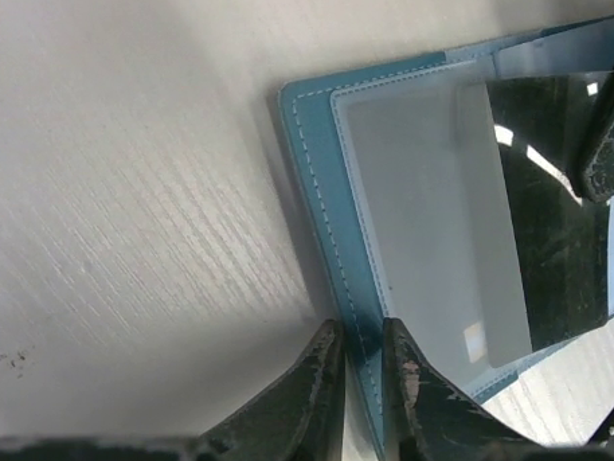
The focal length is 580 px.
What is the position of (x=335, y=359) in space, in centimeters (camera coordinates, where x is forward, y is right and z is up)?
(11.6, 0.6, -2.6)

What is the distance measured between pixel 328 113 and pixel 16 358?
8.6 centimetres

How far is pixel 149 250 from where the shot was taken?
13.1 cm

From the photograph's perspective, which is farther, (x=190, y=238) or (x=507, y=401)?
(x=507, y=401)

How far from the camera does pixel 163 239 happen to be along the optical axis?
132mm

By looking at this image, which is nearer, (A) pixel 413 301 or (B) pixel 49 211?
(B) pixel 49 211

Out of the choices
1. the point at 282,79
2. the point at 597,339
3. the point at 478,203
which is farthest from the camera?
the point at 597,339

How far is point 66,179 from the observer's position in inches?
4.87

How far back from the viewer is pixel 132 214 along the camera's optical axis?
0.424 ft

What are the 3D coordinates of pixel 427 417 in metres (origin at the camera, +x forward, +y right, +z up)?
(0.082, 0.018, -0.027)

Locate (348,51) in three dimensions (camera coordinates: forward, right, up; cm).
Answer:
(15.3, 1.1, 4.6)

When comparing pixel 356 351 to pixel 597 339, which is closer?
pixel 356 351

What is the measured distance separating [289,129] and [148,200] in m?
0.036

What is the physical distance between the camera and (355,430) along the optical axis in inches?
6.09

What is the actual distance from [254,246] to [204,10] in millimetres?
55

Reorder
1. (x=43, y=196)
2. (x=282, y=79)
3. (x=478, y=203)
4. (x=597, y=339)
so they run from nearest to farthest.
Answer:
(x=43, y=196)
(x=282, y=79)
(x=478, y=203)
(x=597, y=339)

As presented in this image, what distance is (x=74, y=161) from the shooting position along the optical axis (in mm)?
124

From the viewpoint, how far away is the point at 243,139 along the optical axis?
0.141 m

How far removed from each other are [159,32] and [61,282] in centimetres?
5.7

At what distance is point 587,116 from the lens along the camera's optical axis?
6.80 inches

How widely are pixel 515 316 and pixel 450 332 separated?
0.026m

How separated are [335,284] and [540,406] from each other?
9.6 centimetres

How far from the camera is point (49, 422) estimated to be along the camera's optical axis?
0.122 m
